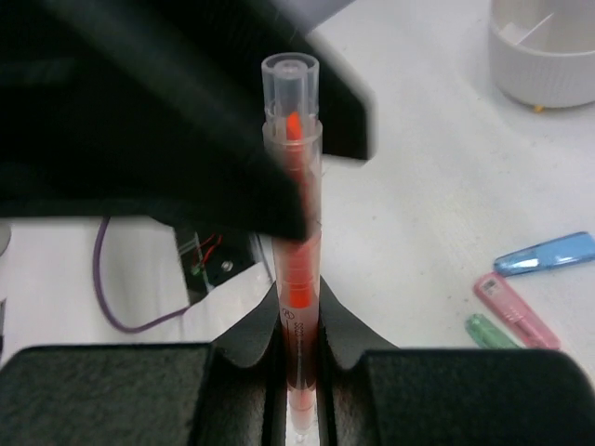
Give me the depth of the white tub at (548, 79). Roughly is fine. Tell me briefly.
I'd estimate 0.34 m.
Distance of pixel (522, 337) from the lens? Roughly is fine. Tell me briefly.
The camera is 0.33 m from pixel (522, 337).
Is pixel (88, 335) at less than 1.2 m from the camera? (Y/N)
Y
Check if pixel (111, 204) is closer to camera than pixel (199, 337). (Y/N)
Y
what is distance of pixel (491, 281) to the camera
Roughly is fine. Tell me briefly.
Estimated at 0.35 m.
Compute the depth of pixel (31, 159) in camera coordinates. Roughly is fine. Tell me briefly.
That's 0.07 m.
Range to pixel (151, 229)? Roughly is fine. Tell me briefly.
Around 0.58 m.
